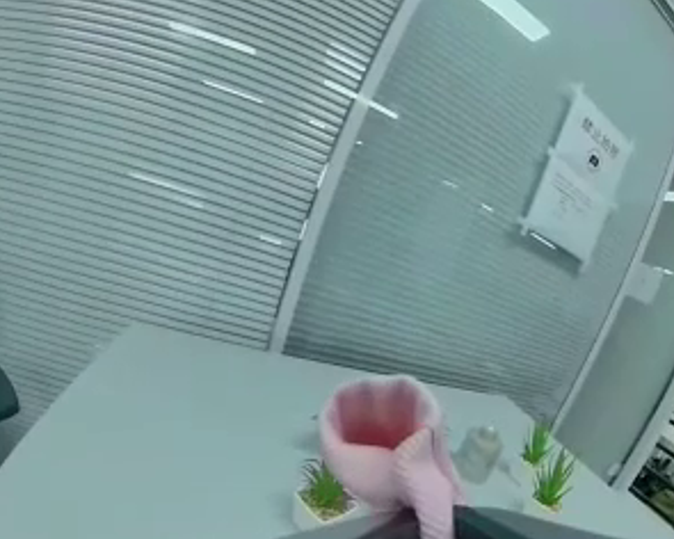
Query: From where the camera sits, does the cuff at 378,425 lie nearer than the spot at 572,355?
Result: yes
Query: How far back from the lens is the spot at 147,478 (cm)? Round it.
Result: About 33 centimetres.
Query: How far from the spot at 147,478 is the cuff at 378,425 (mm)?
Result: About 355 millimetres, straight-line.
